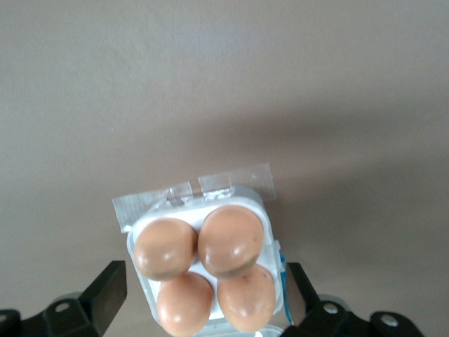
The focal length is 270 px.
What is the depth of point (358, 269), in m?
0.227
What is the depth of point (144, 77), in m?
0.196
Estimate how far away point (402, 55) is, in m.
0.183
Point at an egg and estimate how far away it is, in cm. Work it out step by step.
Location: (165, 243)
Opposite edges: (165, 218), (165, 279)
Span in the image = 279 - 218 = 61 px
Real span ≈ 3.7 cm
Distance from the camera = focal length · real span / span in the image = 270 · 3.7 / 61 = 16.4 cm
